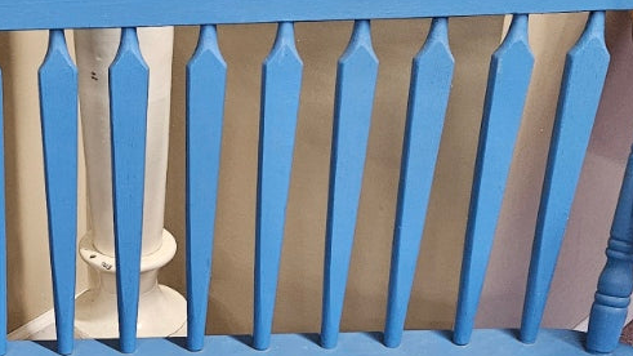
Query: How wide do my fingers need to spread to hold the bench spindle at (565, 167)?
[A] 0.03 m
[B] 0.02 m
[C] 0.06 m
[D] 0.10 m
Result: A
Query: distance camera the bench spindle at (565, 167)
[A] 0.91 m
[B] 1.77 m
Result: B
